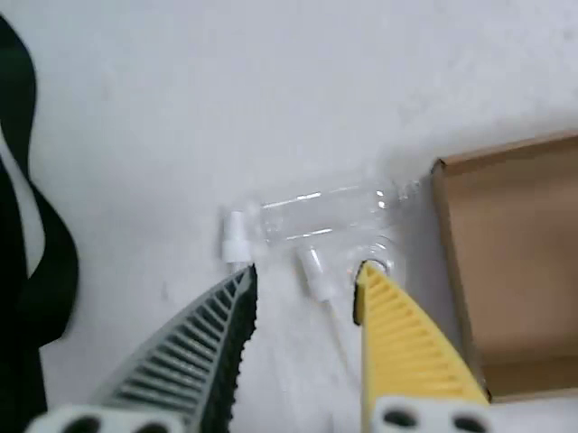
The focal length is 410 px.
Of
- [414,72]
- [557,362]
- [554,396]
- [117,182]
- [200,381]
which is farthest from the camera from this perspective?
[117,182]

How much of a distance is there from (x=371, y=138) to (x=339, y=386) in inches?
7.43

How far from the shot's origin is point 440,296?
296 millimetres

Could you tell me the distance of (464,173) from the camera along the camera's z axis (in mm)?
300

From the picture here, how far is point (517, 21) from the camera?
0.30m

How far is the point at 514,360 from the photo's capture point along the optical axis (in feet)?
0.93

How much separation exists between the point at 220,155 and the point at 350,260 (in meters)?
0.14

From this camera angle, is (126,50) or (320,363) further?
(126,50)

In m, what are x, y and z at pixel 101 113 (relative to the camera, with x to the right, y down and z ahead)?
(-0.166, -0.092, 0.360)

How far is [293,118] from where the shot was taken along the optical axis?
12.90 inches

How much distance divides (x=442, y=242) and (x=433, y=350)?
0.22m

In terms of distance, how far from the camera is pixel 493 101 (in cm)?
30.2

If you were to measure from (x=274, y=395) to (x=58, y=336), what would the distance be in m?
0.19

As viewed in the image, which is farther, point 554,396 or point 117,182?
point 117,182

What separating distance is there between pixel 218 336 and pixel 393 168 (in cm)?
24.0

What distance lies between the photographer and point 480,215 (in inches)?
11.63

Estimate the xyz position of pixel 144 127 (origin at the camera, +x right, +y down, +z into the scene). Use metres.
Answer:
(-0.125, -0.077, 0.351)

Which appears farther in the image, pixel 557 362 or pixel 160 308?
pixel 160 308

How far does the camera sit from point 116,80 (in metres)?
0.36

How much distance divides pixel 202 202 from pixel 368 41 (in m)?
0.18

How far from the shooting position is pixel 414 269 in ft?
0.99

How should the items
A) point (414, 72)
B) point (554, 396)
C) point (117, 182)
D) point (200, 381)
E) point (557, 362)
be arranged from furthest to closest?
point (117, 182) > point (414, 72) > point (557, 362) > point (554, 396) > point (200, 381)

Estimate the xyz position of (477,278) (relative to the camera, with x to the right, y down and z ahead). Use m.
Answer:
(0.133, 0.043, 0.292)
